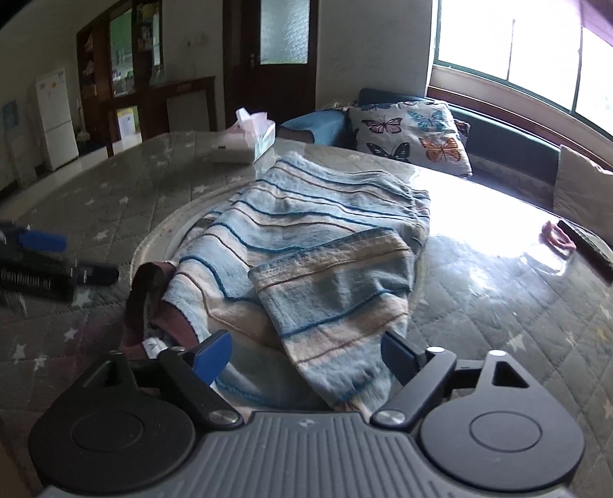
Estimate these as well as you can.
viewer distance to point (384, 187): 37 cm
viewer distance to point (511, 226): 35 cm
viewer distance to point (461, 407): 5 cm
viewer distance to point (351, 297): 21 cm
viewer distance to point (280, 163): 40 cm
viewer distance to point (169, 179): 43 cm
